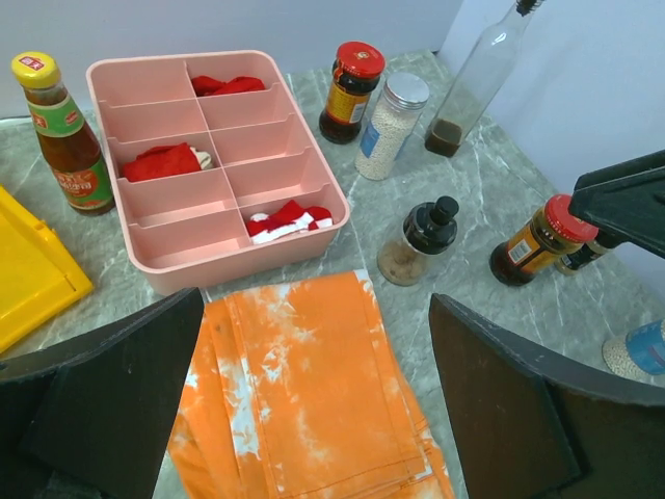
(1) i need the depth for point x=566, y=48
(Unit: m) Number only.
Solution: 0.643
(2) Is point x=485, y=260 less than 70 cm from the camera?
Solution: Yes.
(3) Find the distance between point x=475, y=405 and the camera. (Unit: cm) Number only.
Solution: 10.1
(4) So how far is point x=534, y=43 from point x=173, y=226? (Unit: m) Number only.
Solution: 0.657
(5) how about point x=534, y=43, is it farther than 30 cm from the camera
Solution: Yes.
